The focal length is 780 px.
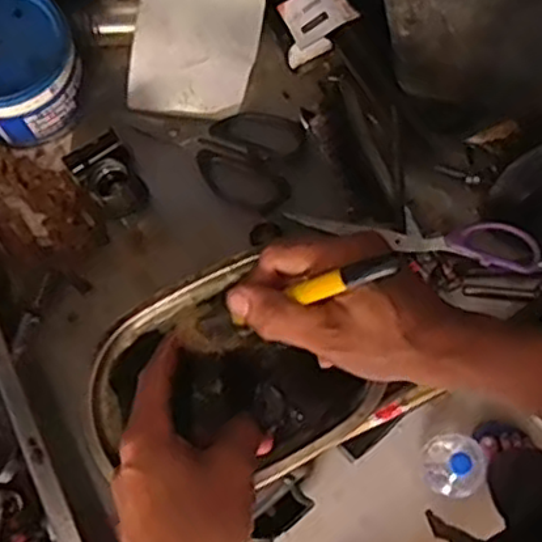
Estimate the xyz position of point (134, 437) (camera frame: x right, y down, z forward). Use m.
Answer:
(-0.073, 0.089, 0.452)

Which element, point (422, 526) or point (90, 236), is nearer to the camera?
point (90, 236)

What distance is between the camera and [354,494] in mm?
1373

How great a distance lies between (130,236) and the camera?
2.139 ft

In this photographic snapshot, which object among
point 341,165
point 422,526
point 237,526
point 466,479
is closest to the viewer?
point 237,526

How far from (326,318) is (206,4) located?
32.2cm

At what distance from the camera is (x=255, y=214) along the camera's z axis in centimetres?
64.4

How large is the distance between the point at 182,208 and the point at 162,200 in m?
0.02

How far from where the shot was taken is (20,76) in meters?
0.59

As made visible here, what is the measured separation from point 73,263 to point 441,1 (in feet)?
1.15

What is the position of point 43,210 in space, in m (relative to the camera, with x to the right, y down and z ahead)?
(-0.182, -0.051, 0.653)

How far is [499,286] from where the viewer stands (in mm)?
595

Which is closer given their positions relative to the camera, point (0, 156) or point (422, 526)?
point (0, 156)

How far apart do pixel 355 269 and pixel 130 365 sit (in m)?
0.24

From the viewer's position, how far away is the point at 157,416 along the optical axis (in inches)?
18.17

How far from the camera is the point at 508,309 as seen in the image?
0.59 m

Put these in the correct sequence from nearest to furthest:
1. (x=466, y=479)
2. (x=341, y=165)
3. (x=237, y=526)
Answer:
(x=237, y=526) < (x=341, y=165) < (x=466, y=479)

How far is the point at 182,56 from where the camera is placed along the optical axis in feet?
2.14

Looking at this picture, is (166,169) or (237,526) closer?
(237,526)

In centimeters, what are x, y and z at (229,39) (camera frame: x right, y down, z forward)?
(-3.5, -19.4, 64.6)

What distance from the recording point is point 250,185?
0.64 meters

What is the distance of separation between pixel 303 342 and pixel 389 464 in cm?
97.3

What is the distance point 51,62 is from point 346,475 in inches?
38.27
